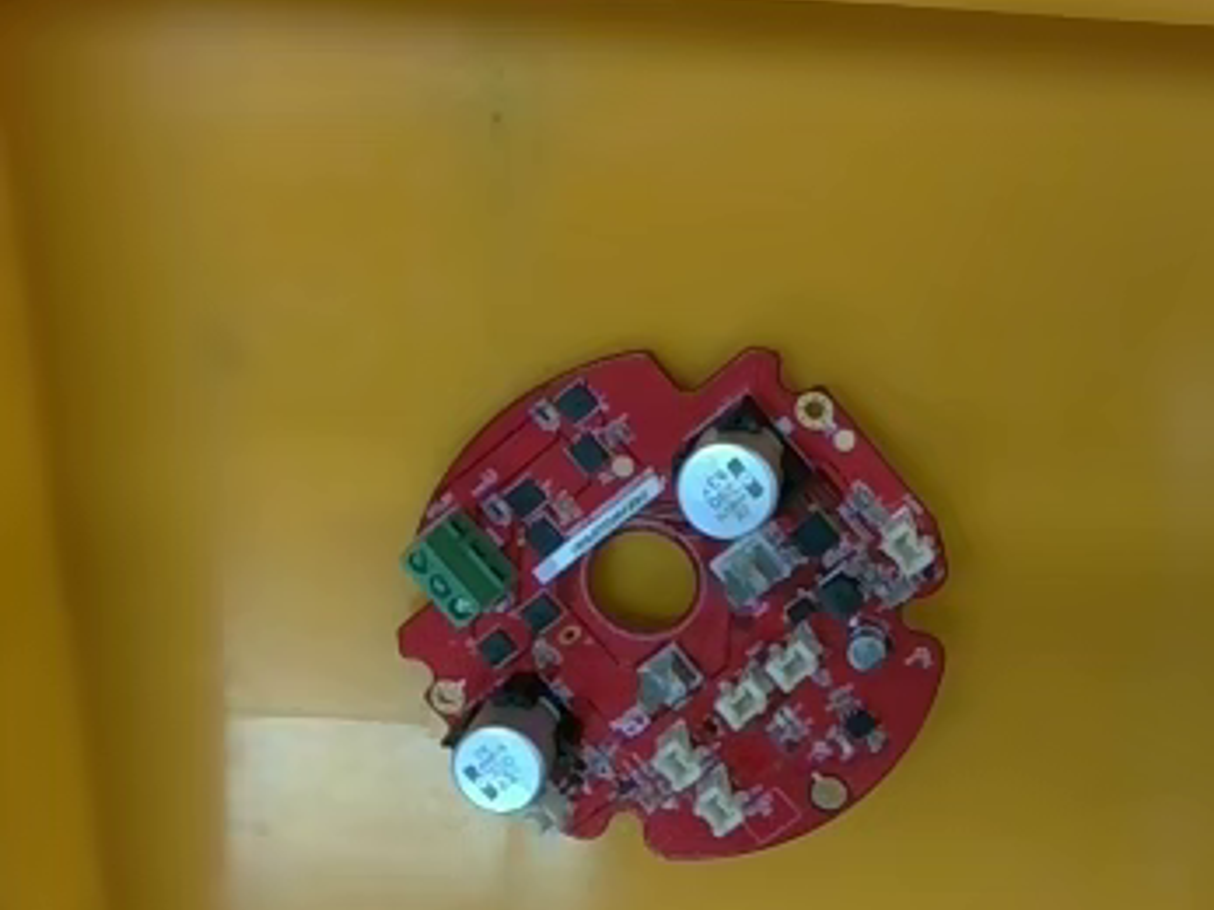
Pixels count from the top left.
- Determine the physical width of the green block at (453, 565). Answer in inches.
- Somewhere near 0.6 inches.
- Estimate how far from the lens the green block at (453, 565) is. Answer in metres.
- That's 0.233 metres.
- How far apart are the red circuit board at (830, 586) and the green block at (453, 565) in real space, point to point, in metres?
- Around 0.064 metres, point to point.
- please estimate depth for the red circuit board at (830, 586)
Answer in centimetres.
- That's 23.1 centimetres.
